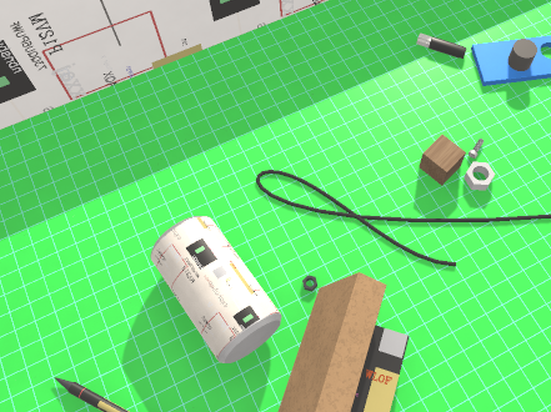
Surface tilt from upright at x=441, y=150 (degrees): 90
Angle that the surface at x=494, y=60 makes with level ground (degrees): 0
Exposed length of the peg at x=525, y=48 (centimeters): 2.5
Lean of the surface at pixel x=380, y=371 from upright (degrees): 90
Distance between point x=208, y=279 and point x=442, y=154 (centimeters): 26.4
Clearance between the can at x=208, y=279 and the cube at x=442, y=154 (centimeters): 20.9
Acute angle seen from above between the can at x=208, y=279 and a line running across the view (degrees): 55
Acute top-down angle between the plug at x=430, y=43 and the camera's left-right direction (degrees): 24
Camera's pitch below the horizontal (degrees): 66
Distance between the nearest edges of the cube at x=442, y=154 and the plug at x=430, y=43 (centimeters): 12.1
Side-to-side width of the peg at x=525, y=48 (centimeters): 2.6
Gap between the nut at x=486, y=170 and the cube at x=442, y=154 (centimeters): 0.9
